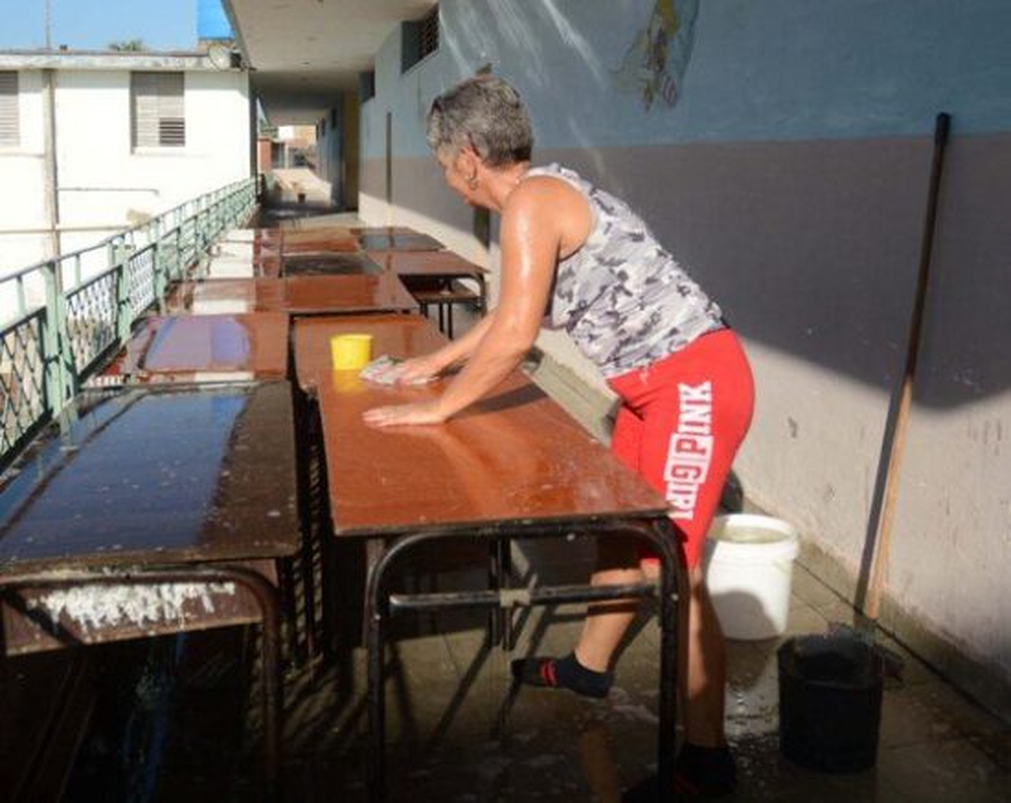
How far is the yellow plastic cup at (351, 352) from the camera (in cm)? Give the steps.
Edge pixels: (330, 351), (372, 351)
Actual span ≈ 14.0 cm
Span in pixels = 372 - 330 = 42 px
Focal length ≈ 1070 px
Depth = focal length × actual span / span in pixels = 1070 × 14.0 / 42 = 356.7 cm
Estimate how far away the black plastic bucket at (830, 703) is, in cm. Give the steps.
Edge pixels: (830, 633), (830, 773)
Actual span ≈ 38.3 cm
Span in pixels = 773 - 633 = 140 px
Depth = focal length × actual span / span in pixels = 1070 × 38.3 / 140 = 292.7 cm
